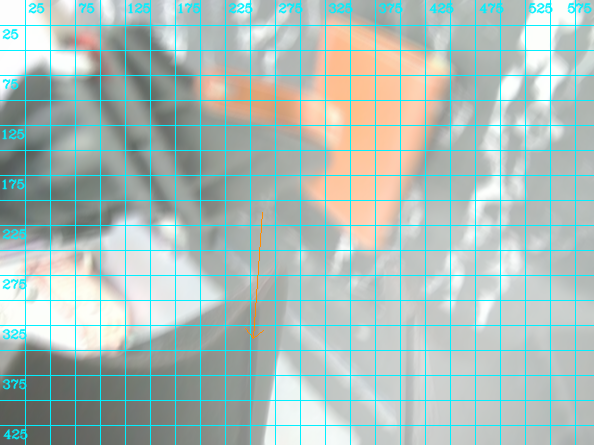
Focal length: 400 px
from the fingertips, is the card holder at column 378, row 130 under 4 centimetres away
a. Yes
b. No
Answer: b. No
